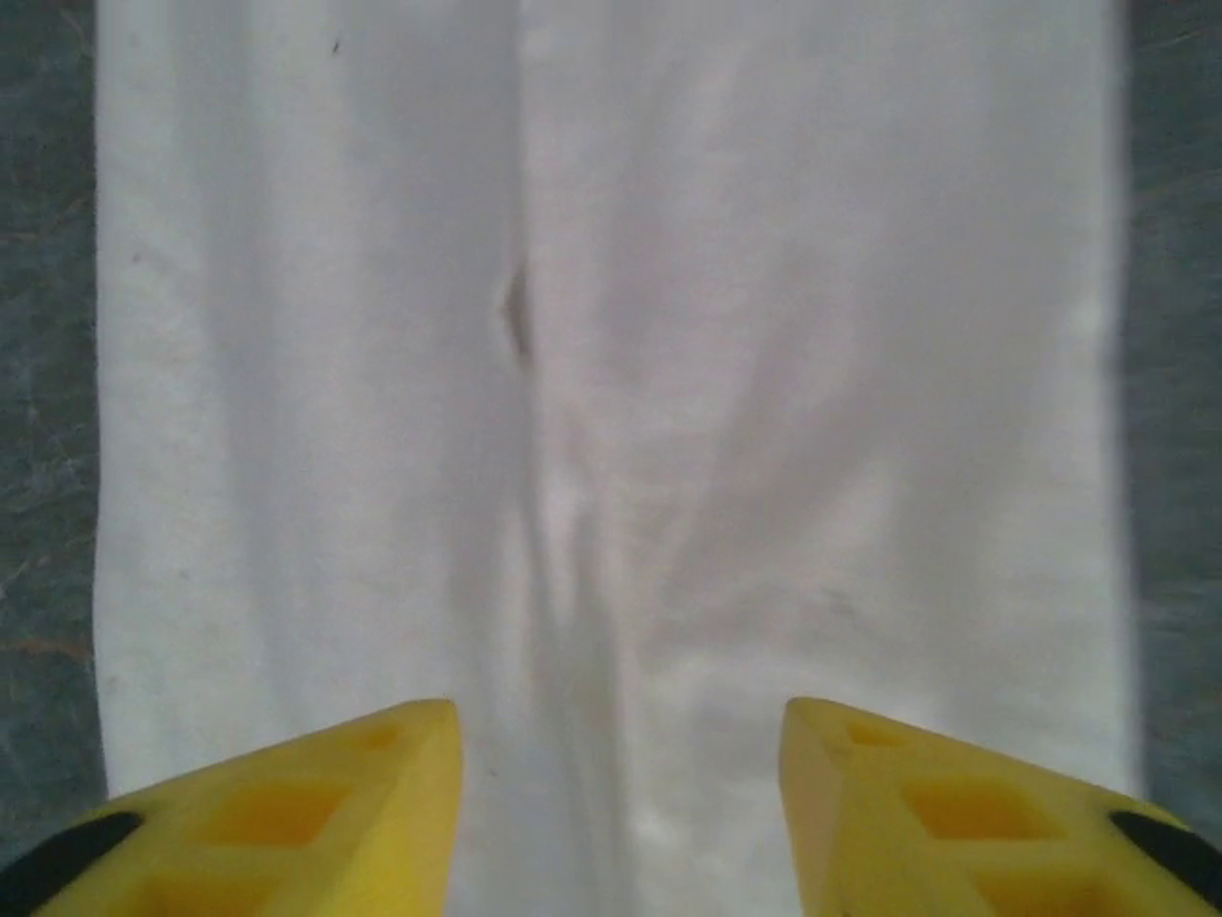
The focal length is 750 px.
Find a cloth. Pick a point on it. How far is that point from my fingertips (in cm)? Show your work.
Where the fingertips would meet: at (621, 733), depth ≈ 9.3 cm
Cloth: at (764, 346), depth ≈ 16.4 cm
Forward = object depth − fingertip depth = 16.4 − 9.3 = 7.1 cm
Right of the fingertips ≈ 3.2 cm
Down from the fingertips ≈ -5.8 cm
Distance = √(forward² + right² + down²) = √(7.1² + 3.2² + (-5.8)²) = 9.7 cm
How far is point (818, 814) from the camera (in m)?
0.079
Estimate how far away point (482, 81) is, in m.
0.172
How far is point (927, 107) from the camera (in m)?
0.160
